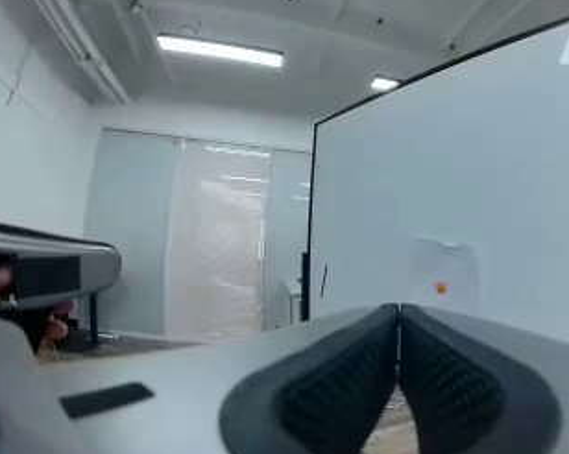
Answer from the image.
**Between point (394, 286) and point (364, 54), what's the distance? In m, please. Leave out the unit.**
3.544

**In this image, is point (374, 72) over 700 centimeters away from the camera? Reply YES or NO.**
NO.

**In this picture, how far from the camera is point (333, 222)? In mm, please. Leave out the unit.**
1092

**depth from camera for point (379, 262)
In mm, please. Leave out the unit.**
869

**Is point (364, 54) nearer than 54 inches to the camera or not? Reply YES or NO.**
NO.

